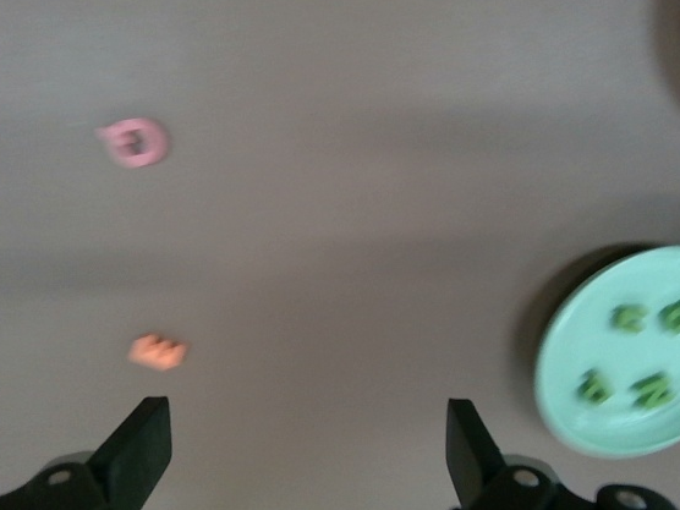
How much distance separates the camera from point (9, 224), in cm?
33.4 cm
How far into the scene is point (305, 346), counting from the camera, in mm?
393 mm
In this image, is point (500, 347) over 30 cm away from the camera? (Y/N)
Y
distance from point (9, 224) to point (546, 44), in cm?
40.6 cm
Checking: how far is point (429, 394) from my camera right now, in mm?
421 mm
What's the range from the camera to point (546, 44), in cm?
33.7 cm
